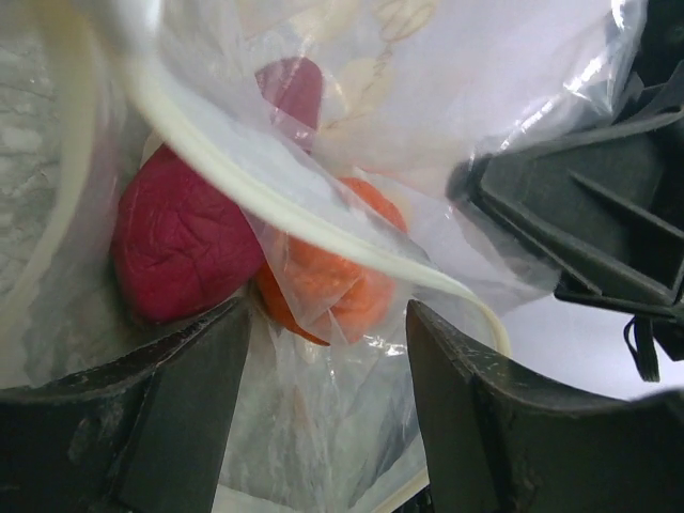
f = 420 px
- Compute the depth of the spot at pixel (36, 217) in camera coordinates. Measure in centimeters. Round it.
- Somewhere near 9 centimeters.
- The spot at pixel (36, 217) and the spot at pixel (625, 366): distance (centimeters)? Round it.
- About 65 centimeters, straight-line.
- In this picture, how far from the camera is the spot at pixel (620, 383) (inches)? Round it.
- 22 inches, roughly.
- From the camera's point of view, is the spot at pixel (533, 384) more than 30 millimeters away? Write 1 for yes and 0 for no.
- 1
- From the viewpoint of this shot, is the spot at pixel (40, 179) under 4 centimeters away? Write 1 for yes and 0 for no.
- 0
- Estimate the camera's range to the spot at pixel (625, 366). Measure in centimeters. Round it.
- That's 55 centimeters.
